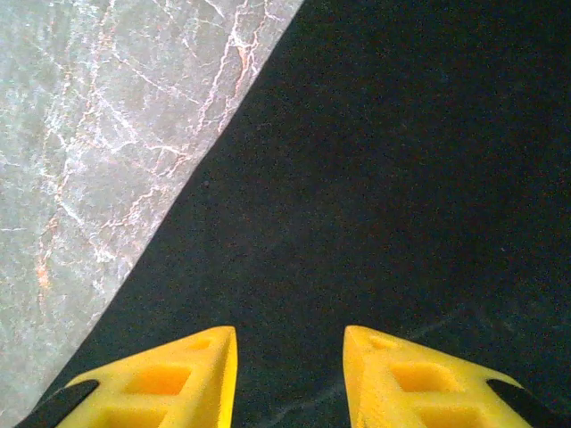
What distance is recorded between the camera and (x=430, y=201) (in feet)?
0.360

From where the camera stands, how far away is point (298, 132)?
0.123 m

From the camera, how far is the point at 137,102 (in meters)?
0.153

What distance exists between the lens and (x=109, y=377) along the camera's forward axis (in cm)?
6.5

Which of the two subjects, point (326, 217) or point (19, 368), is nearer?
point (326, 217)

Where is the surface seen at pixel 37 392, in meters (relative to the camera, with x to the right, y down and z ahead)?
(-0.188, 0.136, 0.259)

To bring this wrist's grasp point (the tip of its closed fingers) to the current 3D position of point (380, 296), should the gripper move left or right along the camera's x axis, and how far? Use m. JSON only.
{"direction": "right", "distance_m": 0.032}

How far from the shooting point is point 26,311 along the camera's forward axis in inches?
9.34

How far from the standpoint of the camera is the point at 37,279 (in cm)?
22.2

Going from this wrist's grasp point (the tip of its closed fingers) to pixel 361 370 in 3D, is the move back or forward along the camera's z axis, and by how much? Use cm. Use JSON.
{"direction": "back", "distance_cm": 2.1}

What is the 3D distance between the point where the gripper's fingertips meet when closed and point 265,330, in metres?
0.060

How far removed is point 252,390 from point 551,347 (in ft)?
0.393

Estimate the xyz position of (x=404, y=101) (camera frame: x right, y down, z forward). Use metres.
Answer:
(0.035, -0.034, 0.107)

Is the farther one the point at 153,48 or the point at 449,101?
the point at 153,48

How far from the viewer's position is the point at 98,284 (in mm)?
196

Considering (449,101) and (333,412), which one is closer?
(449,101)

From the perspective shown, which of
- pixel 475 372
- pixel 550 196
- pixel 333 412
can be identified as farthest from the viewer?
pixel 333 412

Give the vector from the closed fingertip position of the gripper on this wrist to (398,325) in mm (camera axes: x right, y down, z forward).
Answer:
(38, 5, 30)

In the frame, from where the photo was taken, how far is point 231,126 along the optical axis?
130 millimetres

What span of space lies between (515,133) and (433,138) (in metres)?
0.021

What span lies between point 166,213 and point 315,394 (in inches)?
4.06

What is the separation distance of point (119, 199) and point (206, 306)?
0.069 meters

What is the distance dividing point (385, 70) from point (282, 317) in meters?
0.101

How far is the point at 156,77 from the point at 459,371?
147mm

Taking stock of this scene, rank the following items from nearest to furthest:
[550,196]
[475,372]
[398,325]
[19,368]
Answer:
1. [475,372]
2. [550,196]
3. [398,325]
4. [19,368]

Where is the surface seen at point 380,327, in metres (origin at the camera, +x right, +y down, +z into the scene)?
(0.033, 0.043, 0.127)

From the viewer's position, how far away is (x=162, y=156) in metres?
0.154
